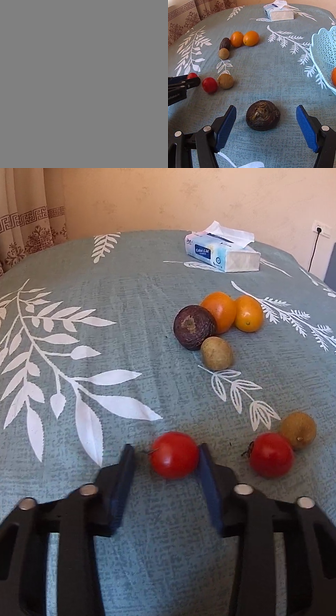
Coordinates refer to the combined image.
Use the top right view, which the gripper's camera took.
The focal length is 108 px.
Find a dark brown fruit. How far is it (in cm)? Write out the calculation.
Pixel: (263, 117)
Edge pixels: (246, 112), (279, 119)
Span in pixels = sqrt((279 - 246)**2 + (119 - 112)**2) = 34 px
Real span ~ 4.0 cm
Depth = focal length * real span / span in pixels = 108 * 4.0 / 34 = 12.7 cm
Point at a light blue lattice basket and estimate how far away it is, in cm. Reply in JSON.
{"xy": [319, 52], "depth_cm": 17.4}
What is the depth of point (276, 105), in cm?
14.9
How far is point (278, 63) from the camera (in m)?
0.207
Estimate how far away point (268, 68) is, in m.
0.201
